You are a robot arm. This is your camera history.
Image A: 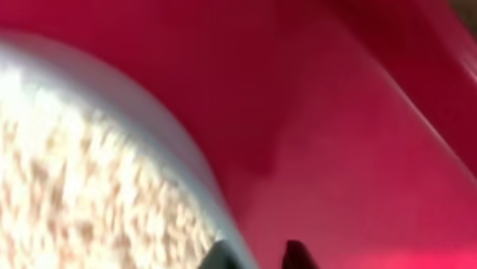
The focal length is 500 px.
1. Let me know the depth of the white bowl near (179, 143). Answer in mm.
Approximately 111 millimetres.
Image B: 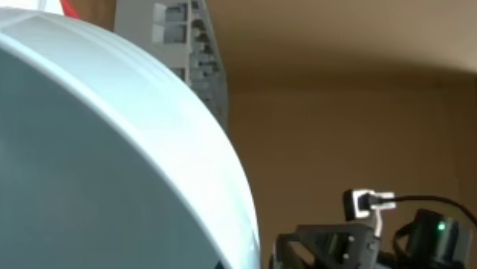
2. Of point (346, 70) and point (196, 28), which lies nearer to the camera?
Point (196, 28).
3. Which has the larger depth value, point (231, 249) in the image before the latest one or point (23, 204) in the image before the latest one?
Point (23, 204) in the image before the latest one.
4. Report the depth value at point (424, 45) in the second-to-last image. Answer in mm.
Approximately 94 millimetres.
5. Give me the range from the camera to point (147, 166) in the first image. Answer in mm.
Approximately 110 millimetres.
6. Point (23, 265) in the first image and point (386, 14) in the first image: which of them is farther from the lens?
Point (23, 265) in the first image.
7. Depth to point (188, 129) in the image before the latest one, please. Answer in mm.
Approximately 112 millimetres.
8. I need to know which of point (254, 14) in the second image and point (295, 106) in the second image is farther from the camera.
Point (295, 106) in the second image.
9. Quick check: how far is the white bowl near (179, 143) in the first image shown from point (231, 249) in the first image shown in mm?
Approximately 30 millimetres.
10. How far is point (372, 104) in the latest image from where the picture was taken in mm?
Approximately 1187 millimetres.
